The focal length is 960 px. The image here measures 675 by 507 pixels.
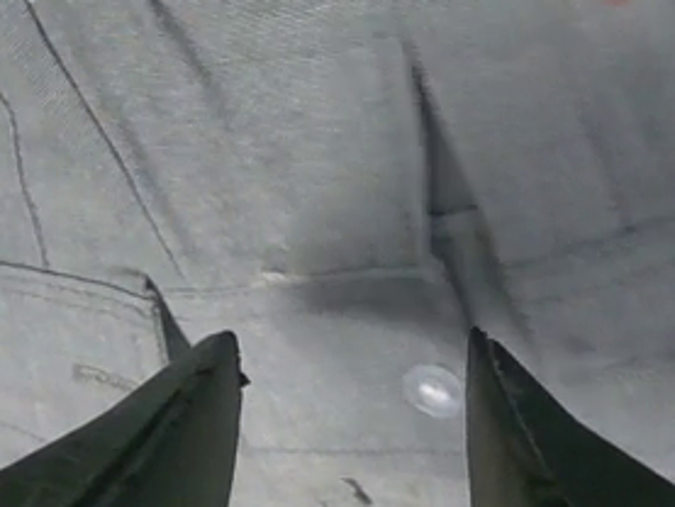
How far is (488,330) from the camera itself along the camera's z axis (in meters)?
0.180

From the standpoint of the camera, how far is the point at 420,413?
0.200 meters

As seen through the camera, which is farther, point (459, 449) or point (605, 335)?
point (459, 449)

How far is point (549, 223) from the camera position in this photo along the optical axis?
0.162 meters

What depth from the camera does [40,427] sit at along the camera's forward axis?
246mm

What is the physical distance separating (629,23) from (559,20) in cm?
1.0

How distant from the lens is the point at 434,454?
8.16 inches

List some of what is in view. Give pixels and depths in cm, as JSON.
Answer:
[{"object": "small pale button", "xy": [430, 386], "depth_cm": 19.4}]

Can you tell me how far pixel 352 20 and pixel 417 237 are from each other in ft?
0.139

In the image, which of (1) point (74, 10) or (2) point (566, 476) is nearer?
(2) point (566, 476)

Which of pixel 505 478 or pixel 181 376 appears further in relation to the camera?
pixel 181 376

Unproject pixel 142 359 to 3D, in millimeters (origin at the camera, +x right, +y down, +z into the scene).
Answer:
(-43, 24, 217)

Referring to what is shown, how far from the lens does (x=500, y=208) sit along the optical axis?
0.533 ft

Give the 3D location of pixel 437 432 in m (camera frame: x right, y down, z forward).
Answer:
(0.021, 0.038, 0.203)

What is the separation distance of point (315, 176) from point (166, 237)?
1.46 inches

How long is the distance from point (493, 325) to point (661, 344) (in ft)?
0.101

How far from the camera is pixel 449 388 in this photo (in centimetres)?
19.2

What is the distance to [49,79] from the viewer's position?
0.171 metres
